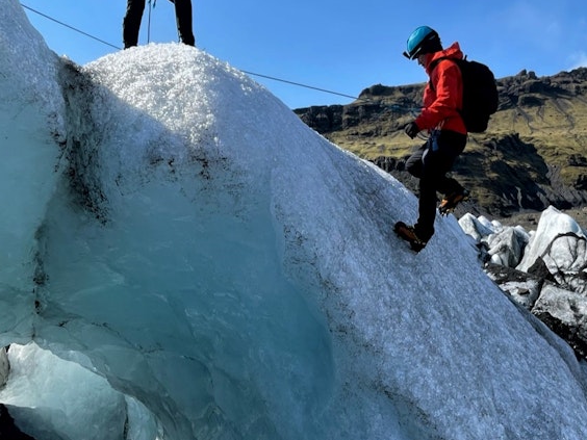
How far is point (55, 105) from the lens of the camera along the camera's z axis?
17.4 feet

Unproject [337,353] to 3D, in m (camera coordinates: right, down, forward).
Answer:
(0.41, 1.22, 5.34)

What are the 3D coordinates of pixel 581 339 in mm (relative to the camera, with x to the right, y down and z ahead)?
(5312, 2208, 10508)

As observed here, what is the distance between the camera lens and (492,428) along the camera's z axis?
5.14 meters

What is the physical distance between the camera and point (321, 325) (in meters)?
5.62

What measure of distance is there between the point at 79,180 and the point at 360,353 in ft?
9.86

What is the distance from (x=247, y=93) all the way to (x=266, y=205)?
48.8 inches

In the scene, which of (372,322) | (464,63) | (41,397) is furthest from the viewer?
(41,397)

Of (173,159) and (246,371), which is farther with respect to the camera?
(246,371)

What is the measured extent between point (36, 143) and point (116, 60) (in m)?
1.21

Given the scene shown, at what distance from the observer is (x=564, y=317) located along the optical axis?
11.6 meters

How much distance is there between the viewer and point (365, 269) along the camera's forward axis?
546 centimetres

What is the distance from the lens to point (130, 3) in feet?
26.2

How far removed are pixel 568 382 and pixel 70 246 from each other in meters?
5.74

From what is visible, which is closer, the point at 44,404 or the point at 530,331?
the point at 530,331

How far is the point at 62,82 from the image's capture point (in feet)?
18.3

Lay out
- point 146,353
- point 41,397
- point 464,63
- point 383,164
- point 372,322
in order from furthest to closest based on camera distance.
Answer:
point 383,164
point 41,397
point 146,353
point 464,63
point 372,322

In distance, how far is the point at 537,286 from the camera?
1364cm

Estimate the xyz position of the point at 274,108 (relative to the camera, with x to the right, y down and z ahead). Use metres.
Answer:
(-0.17, -1.10, 6.04)

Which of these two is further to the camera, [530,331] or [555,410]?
[530,331]

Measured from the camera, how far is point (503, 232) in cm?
3744

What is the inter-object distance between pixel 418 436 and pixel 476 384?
79cm

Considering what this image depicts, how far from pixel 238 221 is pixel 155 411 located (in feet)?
14.1
